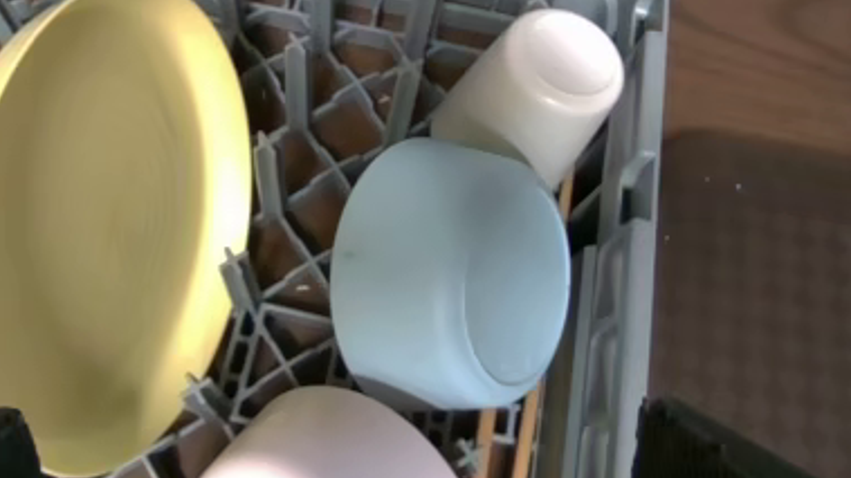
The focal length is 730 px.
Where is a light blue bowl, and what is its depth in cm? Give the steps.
Location: (452, 252)
Endpoints: (450, 144), (450, 409)
Apparent size = 409 - 144 = 265 px
Physical size ≈ 10.3 cm
Depth = focal length · physical size / apparent size = 730 · 10.3 / 265 = 28.4 cm
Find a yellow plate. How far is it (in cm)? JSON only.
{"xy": [93, 194], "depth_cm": 28.3}
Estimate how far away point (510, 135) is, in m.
0.33
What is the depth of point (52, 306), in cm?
26.3
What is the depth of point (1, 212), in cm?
22.5
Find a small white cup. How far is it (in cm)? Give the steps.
Location: (528, 104)
Endpoints: (481, 57), (592, 133)
Apparent size = √((592 - 481)² + (133 - 57)²) = 135 px
Physical size ≈ 6.0 cm
Depth = focal length · physical size / apparent size = 730 · 6.0 / 135 = 32.4 cm
